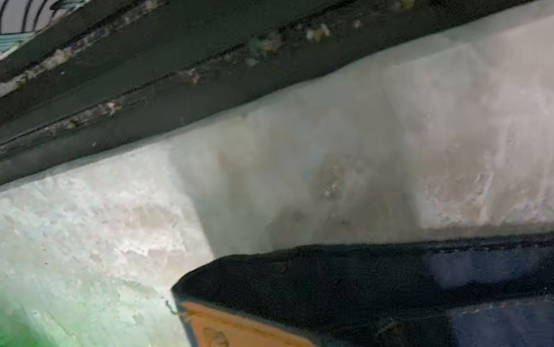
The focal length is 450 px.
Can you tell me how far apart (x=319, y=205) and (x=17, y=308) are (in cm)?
37.7

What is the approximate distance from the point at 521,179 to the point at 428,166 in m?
0.03

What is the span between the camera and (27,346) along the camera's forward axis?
49.0 centimetres

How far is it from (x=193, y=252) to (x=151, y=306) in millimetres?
73

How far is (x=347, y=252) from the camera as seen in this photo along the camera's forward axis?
16.5 cm

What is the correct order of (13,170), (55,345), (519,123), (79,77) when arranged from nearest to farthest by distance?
(519,123), (79,77), (13,170), (55,345)

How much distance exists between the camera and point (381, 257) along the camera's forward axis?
0.15m

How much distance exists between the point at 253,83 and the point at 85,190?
5.20 inches

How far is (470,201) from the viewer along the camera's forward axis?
0.13 m

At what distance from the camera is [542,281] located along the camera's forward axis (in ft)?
0.38

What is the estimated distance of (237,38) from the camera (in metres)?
0.20

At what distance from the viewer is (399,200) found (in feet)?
0.48

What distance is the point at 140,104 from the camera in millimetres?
269

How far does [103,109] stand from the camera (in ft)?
0.97

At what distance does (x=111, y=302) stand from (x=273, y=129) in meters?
0.21

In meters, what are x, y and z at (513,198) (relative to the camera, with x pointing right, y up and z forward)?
(0.066, -0.006, 0.118)

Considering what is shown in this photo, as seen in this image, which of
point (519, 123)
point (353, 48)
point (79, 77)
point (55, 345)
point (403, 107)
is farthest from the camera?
point (55, 345)

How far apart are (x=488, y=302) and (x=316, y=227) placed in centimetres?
7.3

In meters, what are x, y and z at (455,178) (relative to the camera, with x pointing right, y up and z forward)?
(0.053, -0.001, 0.130)

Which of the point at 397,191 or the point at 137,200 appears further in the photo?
the point at 137,200

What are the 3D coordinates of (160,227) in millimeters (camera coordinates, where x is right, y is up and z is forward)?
(-54, -27, 253)

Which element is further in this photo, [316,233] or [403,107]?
[316,233]

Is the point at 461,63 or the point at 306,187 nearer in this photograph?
the point at 461,63
